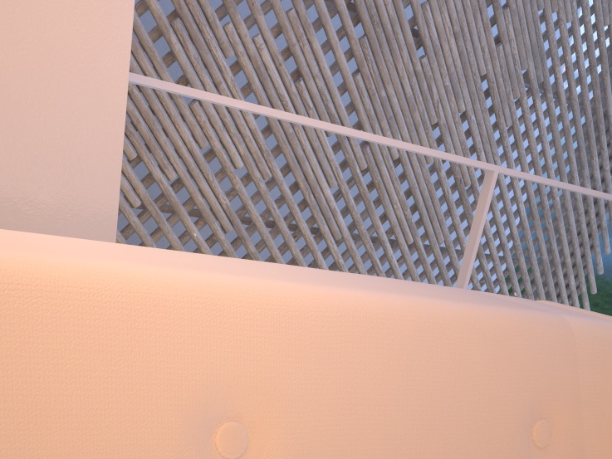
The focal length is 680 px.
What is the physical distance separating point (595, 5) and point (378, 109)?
4.42 ft

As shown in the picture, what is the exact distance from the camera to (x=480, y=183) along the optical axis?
353 centimetres

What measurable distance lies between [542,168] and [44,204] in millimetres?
3463

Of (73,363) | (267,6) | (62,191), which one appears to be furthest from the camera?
(267,6)

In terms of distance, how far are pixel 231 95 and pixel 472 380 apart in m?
2.25

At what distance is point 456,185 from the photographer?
11.1ft

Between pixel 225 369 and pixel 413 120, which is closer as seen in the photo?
pixel 225 369

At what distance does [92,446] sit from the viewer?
30cm

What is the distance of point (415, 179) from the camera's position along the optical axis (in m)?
3.19

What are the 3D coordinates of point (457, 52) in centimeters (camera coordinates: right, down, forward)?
(60, -65, 322)

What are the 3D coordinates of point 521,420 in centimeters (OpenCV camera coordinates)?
(15, 12, 45)

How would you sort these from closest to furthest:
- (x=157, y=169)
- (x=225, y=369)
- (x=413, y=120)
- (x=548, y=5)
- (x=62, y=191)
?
1. (x=225, y=369)
2. (x=62, y=191)
3. (x=157, y=169)
4. (x=413, y=120)
5. (x=548, y=5)

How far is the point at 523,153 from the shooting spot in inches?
141

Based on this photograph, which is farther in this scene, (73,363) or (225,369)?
(225,369)

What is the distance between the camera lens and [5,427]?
278 millimetres

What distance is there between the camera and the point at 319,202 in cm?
289

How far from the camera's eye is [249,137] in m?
2.65

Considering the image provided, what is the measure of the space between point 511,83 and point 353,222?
965 millimetres

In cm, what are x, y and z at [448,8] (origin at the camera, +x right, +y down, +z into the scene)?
(54, -79, 316)

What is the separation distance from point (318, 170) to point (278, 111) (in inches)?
77.8

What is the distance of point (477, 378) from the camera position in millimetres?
438

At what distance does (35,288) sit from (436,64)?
9.79 ft

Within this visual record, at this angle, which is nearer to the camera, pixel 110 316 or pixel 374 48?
pixel 110 316
